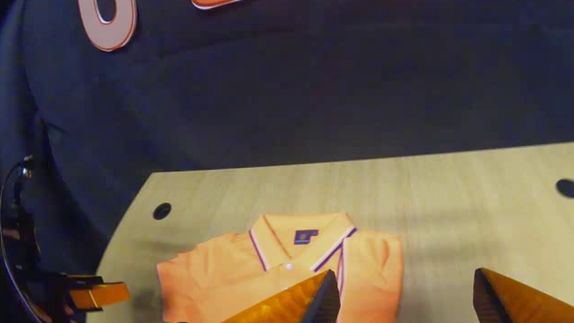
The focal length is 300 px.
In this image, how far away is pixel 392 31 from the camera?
1.108 feet

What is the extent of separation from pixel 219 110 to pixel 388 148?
32.6 cm

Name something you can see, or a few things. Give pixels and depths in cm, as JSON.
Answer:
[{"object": "shirt", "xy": [287, 273], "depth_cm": 39.0}]

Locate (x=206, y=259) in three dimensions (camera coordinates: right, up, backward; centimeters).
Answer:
(-14.8, -17.9, -45.4)

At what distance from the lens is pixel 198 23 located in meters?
0.40

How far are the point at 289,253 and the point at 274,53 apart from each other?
0.34 metres

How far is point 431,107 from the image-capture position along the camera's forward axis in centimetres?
41.6

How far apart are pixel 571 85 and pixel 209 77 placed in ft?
2.04

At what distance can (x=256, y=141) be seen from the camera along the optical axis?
572 mm

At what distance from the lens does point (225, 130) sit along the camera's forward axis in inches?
22.40

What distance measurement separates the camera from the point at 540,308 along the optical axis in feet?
0.22

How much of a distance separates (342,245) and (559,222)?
0.34m

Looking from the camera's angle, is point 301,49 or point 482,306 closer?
point 482,306

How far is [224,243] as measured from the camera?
473 mm

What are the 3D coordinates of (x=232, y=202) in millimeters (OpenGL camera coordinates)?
(-110, -88, -559)

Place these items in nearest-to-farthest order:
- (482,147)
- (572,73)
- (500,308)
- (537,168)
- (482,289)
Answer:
(500,308) < (482,289) < (572,73) < (537,168) < (482,147)

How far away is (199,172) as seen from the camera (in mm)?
681

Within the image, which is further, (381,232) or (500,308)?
(381,232)
